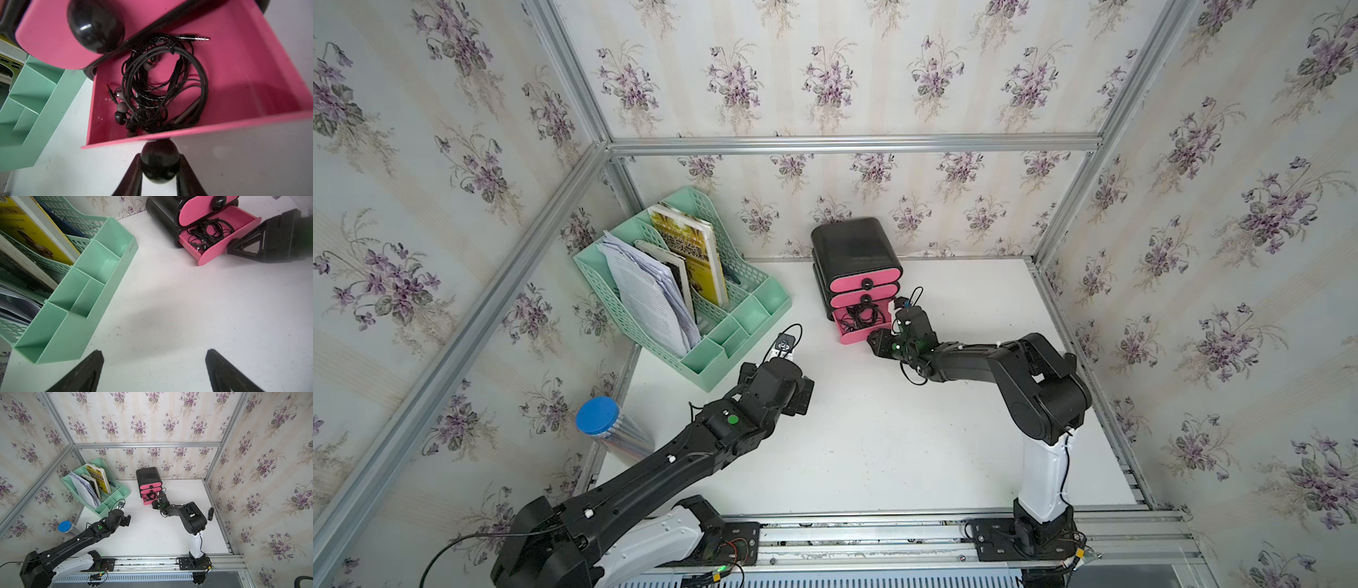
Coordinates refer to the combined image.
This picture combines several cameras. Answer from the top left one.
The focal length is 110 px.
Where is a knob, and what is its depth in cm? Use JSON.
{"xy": [160, 167], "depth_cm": 7.7}
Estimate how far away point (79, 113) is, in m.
0.244
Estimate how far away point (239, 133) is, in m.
0.090
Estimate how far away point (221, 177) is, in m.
0.090
